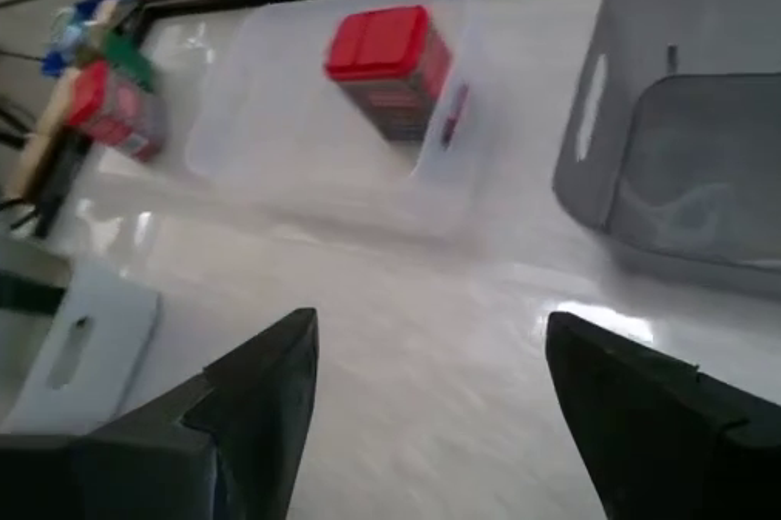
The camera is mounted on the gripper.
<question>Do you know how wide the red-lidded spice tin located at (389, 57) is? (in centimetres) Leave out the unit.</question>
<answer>7.2</answer>
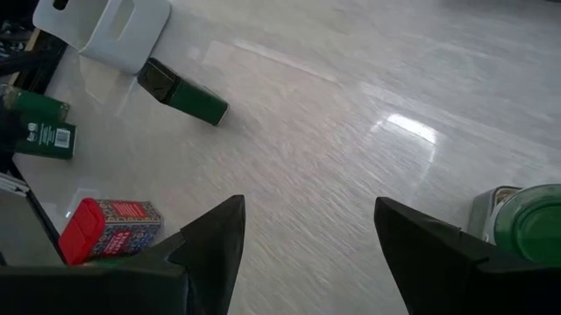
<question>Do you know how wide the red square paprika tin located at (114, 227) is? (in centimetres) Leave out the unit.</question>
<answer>6.5</answer>
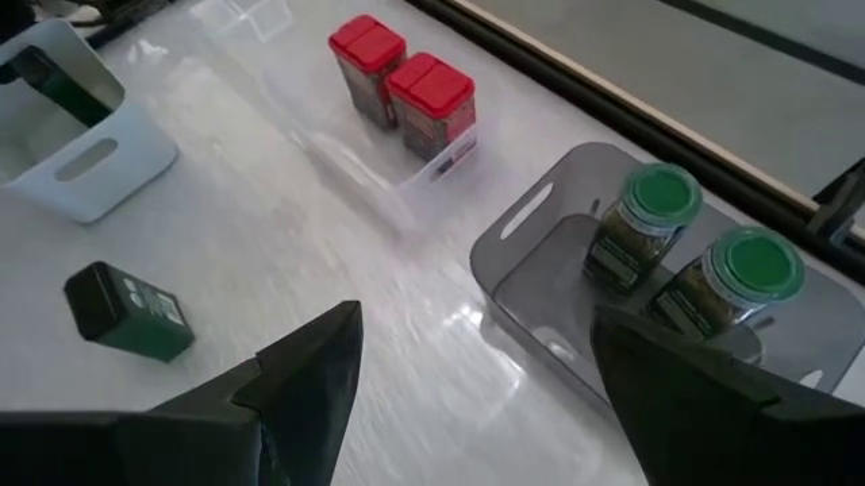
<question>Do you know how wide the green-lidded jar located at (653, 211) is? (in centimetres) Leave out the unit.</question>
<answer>4.2</answer>
